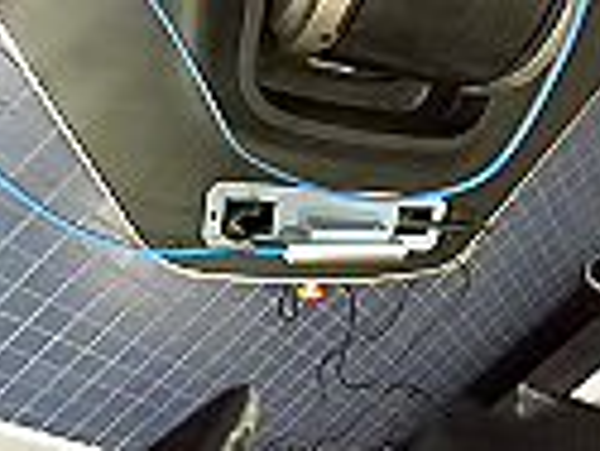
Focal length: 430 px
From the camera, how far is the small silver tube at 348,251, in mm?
335
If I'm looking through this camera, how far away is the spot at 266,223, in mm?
337
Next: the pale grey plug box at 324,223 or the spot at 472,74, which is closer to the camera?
spot at 472,74
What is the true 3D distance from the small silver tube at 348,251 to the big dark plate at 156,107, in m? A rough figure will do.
0.17
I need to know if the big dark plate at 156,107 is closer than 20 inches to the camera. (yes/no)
yes
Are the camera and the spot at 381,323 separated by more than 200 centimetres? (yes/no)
no
